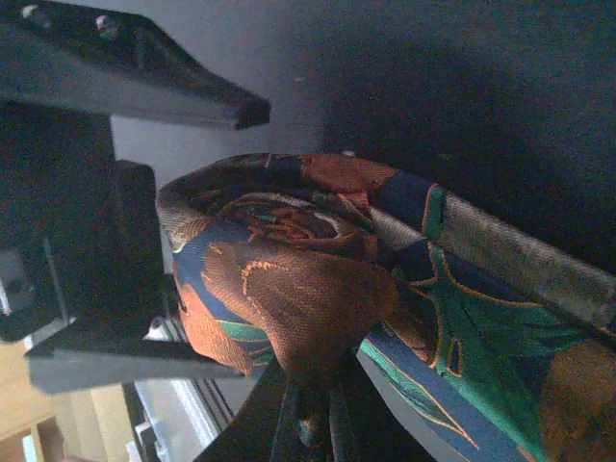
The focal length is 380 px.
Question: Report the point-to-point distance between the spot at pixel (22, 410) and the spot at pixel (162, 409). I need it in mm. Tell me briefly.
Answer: Just about 2591 mm.

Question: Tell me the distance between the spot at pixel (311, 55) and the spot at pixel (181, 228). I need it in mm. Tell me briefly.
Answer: That's roughly 65 mm.

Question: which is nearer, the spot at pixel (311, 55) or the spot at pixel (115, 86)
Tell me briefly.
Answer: The spot at pixel (115, 86) is nearer.

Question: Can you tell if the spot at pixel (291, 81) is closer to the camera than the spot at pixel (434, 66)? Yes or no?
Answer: no

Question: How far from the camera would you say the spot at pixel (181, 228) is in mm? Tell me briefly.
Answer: Approximately 102 mm.

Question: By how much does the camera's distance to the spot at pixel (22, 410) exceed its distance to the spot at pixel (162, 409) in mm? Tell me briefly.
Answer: The spot at pixel (22, 410) is 1839 mm farther back.

